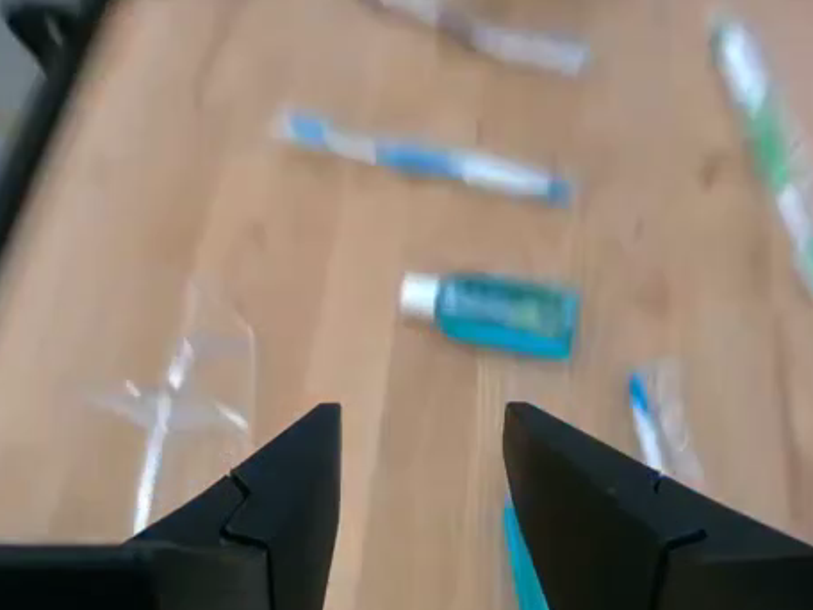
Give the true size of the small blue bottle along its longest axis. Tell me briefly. around 0.089m
